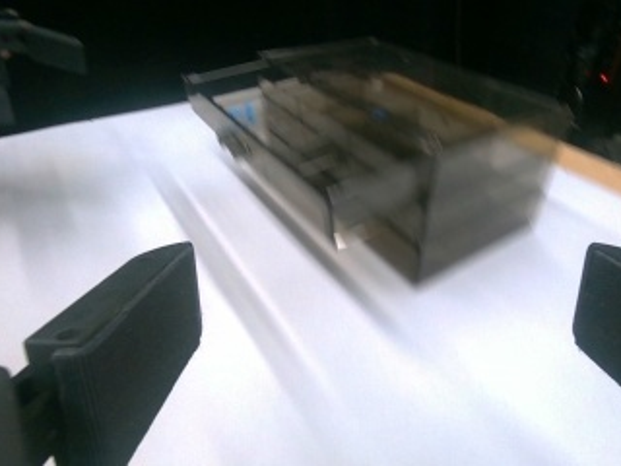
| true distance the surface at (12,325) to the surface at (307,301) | 18.9 cm |
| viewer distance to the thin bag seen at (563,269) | not in frame |
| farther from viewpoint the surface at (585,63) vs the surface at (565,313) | the surface at (585,63) |
